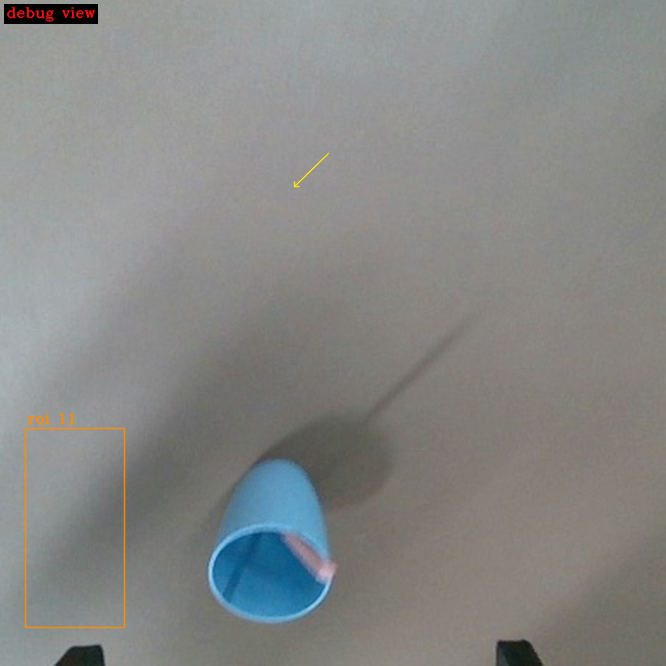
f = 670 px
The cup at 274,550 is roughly 7 centimeters across.
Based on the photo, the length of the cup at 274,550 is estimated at 11 centimeters.
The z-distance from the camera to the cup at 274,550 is 48 centimeters.
